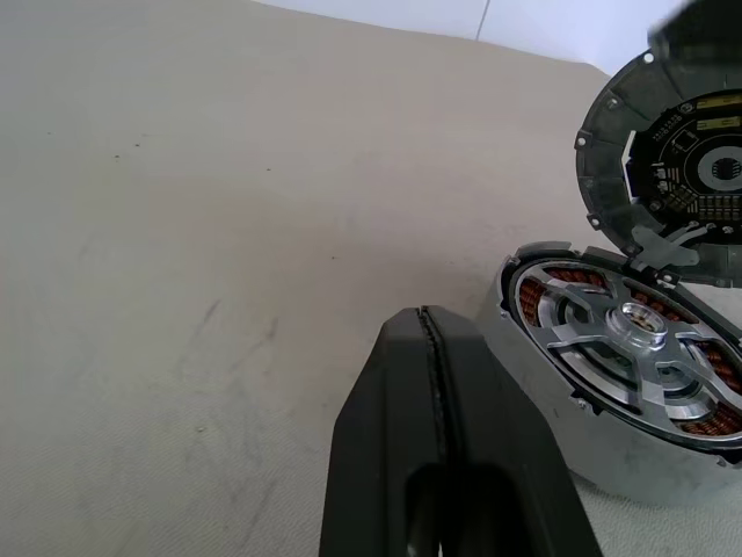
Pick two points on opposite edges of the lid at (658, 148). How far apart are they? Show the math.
Real size ≈ 8.1 cm
Edge pixels: (658, 30), (658, 279)
Apparent size = 279 - 30 = 249 px
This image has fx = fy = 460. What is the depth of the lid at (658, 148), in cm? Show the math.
Depth = focal length * real size / apparent size = 460 * 8.1 / 249 = 15.0 cm
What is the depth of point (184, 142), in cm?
23.7
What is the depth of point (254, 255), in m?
0.18
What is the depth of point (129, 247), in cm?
16.8
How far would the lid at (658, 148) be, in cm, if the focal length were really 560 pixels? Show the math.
Depth = focal length * real size / apparent size = 560 * 8.1 / 249 = 18.2 cm
